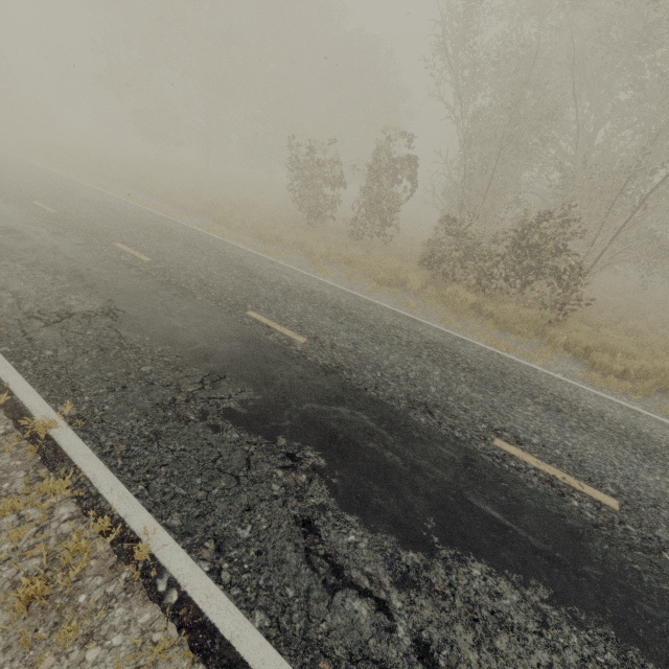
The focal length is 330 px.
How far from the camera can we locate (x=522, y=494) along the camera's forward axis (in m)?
3.99

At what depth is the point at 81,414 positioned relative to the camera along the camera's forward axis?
3.93 metres

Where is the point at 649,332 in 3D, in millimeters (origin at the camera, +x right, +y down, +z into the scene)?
(11122, -55, 11805)

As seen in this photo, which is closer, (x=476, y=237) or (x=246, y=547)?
(x=246, y=547)

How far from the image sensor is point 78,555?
110 inches

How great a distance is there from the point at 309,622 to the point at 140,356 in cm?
408

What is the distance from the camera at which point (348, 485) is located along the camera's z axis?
3.69m

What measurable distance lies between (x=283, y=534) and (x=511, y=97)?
611 inches

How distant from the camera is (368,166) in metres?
13.8

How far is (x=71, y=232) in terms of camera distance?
9.09m

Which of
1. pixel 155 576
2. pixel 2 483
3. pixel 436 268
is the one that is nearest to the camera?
pixel 155 576

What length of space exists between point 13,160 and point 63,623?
23533 mm

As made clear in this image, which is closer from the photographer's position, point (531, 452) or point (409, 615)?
point (409, 615)

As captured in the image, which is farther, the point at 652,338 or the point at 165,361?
the point at 652,338

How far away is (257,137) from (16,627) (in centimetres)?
3480

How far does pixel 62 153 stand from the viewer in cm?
2281

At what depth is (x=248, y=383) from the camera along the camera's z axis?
4891mm

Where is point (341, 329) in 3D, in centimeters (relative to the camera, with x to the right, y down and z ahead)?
(14, -10, 701)

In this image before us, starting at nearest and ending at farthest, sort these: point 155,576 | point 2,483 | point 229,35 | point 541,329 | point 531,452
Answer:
1. point 155,576
2. point 2,483
3. point 531,452
4. point 541,329
5. point 229,35

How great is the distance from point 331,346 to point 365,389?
1308 mm

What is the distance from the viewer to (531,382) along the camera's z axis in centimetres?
671

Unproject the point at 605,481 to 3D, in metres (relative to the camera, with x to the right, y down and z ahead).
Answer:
(3.63, 1.96, 4.47)

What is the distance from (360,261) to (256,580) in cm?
1133
